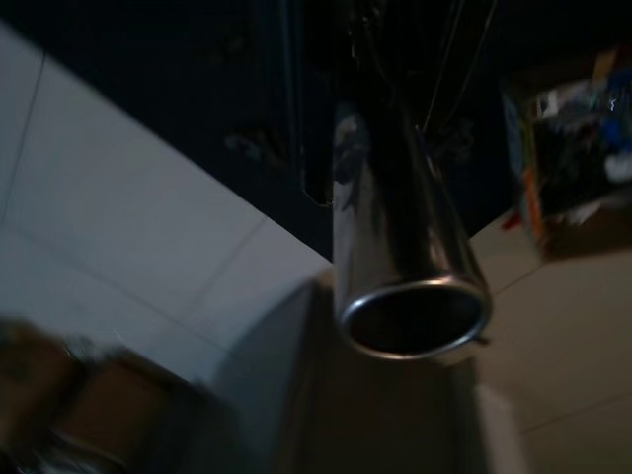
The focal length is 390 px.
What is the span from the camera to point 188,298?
3.339ft

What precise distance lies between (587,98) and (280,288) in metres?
0.708

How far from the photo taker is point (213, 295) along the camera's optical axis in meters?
1.005

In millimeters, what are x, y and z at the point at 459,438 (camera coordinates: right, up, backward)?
(310, -423, -840)

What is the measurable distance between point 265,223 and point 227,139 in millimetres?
201

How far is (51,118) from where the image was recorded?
2.665ft

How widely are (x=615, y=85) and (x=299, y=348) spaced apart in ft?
2.164

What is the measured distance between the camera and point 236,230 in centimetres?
89.1

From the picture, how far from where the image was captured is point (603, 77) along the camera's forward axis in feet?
1.677

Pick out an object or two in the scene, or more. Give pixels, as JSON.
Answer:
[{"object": "shiny metal broom handle", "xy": [405, 268]}]

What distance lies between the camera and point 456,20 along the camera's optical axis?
5.9cm

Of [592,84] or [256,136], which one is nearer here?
[592,84]

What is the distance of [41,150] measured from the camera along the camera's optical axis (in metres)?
0.855

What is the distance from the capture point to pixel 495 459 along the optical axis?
0.831 m

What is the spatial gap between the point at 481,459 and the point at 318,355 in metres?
0.412

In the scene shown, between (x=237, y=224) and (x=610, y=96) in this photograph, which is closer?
(x=610, y=96)

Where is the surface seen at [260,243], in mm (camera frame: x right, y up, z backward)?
(-127, -2, -905)
